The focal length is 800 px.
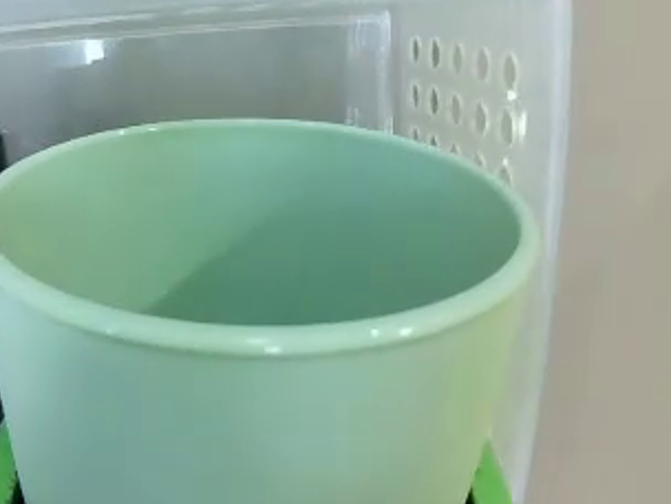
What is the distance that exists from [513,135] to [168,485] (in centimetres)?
11.0

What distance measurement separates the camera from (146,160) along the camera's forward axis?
13.1cm

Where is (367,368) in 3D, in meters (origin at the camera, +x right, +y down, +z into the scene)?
(0.003, 0.011, 0.075)

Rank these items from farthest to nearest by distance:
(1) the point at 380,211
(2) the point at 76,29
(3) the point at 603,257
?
(3) the point at 603,257, (2) the point at 76,29, (1) the point at 380,211

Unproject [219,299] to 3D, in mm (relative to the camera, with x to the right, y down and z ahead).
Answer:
(-21, 9, 143)

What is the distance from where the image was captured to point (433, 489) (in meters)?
0.093

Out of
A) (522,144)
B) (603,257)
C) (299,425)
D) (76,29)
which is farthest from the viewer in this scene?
(603,257)

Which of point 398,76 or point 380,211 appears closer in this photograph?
point 380,211

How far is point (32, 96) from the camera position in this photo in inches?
7.66

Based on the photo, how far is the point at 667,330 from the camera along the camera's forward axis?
276mm

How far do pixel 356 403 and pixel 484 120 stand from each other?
0.358 ft

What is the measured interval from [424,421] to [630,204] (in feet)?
0.637

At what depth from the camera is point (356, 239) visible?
136 millimetres

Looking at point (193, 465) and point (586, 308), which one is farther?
point (586, 308)

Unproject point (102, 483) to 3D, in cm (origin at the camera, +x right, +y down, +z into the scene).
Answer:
(-2.5, 2.6, 8.2)

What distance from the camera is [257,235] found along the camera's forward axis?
0.141 m

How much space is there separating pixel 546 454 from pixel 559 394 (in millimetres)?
25

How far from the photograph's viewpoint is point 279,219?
14.0 centimetres

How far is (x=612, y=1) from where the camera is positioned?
228mm

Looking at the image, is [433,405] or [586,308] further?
[586,308]

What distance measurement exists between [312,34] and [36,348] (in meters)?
0.149

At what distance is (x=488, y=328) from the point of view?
84 millimetres
